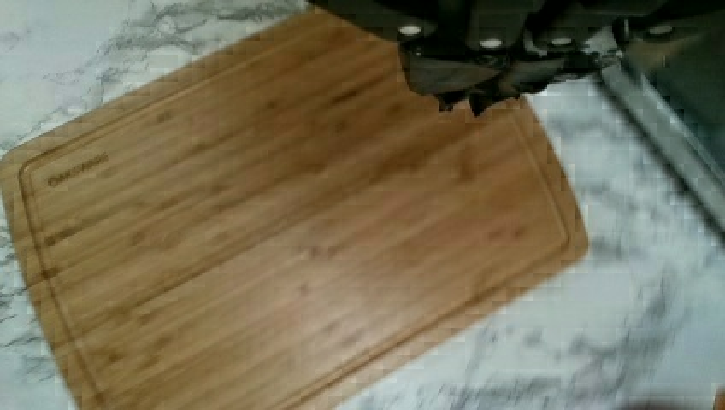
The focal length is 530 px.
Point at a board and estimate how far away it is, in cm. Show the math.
Location: (276, 222)
Edge pixels: (47, 336), (531, 108)
Size in pixels = sqrt((531 - 47)^2 + (336 - 108)^2) = 535 px
Actual size ≈ 42.7 cm
Depth = focal length * actual size / size in pixels = 530 * 42.7 / 535 = 42.3 cm
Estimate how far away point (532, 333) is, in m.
0.434
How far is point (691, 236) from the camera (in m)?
0.461
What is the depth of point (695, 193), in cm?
46.7
